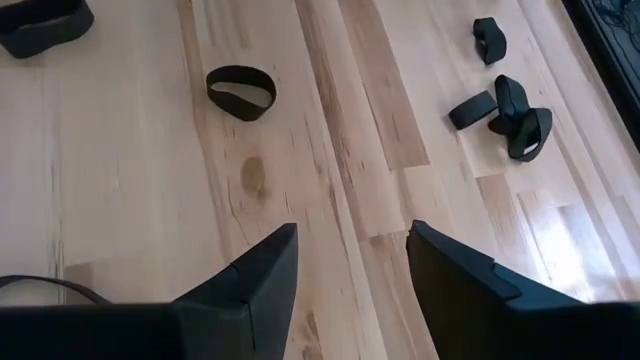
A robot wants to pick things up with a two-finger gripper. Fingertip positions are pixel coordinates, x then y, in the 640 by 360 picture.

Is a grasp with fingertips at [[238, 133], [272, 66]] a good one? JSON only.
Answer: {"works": true}

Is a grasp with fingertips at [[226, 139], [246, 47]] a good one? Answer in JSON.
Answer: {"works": true}

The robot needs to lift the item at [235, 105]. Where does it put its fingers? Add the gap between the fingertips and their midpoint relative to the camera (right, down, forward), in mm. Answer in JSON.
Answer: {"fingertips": [[237, 129], [244, 58]], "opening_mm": 61, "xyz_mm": [-62, -66, 241]}

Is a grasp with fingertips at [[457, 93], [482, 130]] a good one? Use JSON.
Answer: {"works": true}

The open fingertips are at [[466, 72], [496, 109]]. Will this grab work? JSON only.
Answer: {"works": false, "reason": "slips"}

